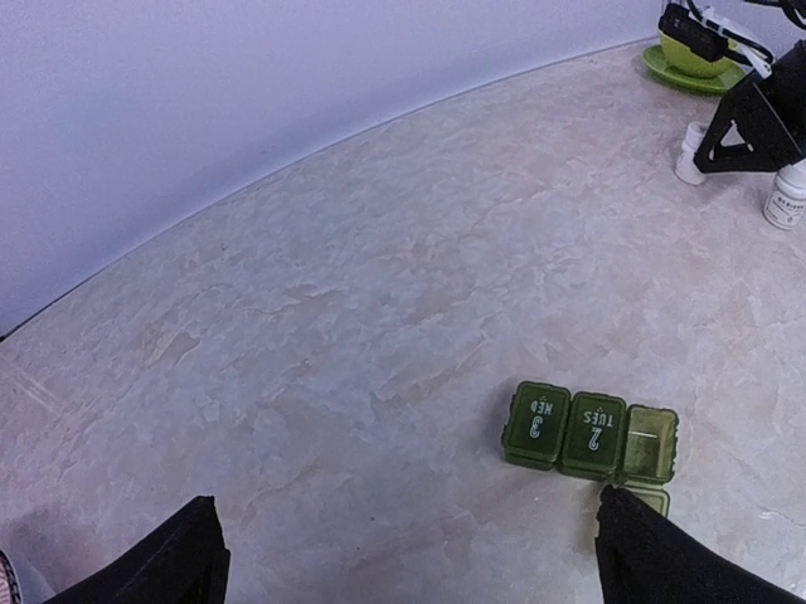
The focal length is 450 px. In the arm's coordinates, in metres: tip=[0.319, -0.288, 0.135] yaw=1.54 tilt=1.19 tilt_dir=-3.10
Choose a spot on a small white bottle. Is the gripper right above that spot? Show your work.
Small white bottle: pixel (785, 206)
Where the gripper would land: (459, 576)
Error right in the picture ≈ 0.288 m
Error up in the picture ≈ 0.196 m
Picture right, in the arm's axes = (cos(yaw), sin(yaw)) = (cos(1.54), sin(1.54)) = (0.031, 1.000)
Picture up, in the arm's axes = (-sin(yaw), cos(yaw)) = (-1.000, 0.031)
Move = error right · picture right + error up · picture up = 0.288 · (0.031, 1.000) + 0.196 · (-1.000, 0.031) = (-0.187, 0.294) m
New position = tip + move = (0.319, -0.288) + (-0.187, 0.294) = (0.132, 0.006) m
Distance to move = √((-0.187)² + 0.294²) = 0.348 m
Lined up (within 0.02 m)? 0.348 ≥ 0.02, so no
